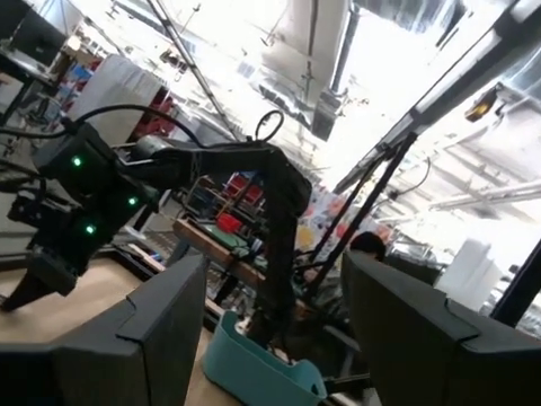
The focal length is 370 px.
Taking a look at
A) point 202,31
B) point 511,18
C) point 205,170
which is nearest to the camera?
point 205,170

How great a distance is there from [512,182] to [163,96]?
4447 mm

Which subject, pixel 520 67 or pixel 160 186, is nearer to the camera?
pixel 160 186

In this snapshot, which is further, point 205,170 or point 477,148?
point 477,148

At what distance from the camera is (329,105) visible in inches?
201.74

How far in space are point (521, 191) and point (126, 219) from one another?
4.729m

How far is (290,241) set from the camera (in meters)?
0.669

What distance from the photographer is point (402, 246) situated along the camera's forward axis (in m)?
5.116

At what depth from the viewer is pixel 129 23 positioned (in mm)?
5029

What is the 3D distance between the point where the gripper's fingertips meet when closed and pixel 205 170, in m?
0.403

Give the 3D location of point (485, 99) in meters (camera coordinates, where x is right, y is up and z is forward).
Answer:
(1.877, 0.906, 3.325)

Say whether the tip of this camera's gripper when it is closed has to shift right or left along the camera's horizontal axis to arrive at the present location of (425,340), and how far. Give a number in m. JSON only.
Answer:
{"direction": "right", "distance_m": 0.026}

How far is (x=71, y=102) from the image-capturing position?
455.4cm

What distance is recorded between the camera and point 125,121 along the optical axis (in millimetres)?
4649

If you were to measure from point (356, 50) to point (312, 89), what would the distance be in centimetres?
138.1

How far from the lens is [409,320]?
73mm

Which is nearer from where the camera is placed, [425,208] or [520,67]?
[520,67]

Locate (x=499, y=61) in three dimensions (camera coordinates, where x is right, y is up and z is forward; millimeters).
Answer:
(1123, 695, 1865)

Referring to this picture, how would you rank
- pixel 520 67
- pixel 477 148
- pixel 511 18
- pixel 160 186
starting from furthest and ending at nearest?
pixel 477 148, pixel 520 67, pixel 511 18, pixel 160 186

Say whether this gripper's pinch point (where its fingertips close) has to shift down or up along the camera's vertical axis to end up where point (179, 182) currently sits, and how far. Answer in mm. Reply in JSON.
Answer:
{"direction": "up", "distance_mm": 47}

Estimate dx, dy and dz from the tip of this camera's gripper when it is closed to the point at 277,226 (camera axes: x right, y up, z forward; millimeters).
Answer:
(9, -21, 538)

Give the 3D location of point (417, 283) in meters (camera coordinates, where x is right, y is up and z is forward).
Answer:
(0.033, -0.018, 0.086)

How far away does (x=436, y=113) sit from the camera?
265.6 centimetres

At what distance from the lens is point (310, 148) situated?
554.6 centimetres

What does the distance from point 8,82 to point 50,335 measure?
3863mm

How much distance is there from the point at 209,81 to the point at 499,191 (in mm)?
4039

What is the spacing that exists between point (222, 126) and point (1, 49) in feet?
9.406
